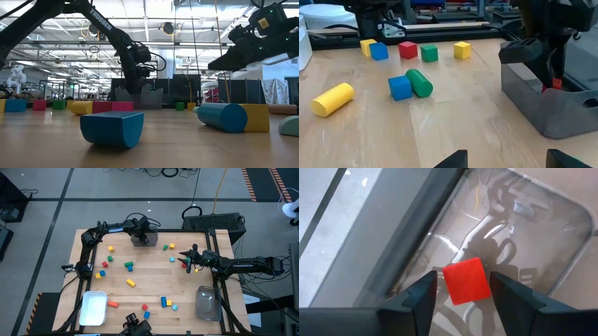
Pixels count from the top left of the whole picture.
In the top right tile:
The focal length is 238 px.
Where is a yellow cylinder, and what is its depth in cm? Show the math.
Pixel: (333, 100)
Edge pixels: (327, 90), (338, 108)
Size in pixels = √((338 - 327)² + (108 - 90)²) = 21 px
Real size ≈ 3.2 cm
Distance from the camera = focal length × real size / size in pixels = 238 × 3.2 / 21 = 36.3 cm
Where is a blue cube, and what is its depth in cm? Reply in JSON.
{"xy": [400, 88], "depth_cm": 39.7}
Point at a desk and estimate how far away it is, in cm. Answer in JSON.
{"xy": [359, 153], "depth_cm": 30.1}
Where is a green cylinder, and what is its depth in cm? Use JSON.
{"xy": [419, 81], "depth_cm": 40.8}
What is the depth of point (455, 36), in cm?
67.8
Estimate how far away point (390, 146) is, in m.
0.32
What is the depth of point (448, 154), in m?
0.31
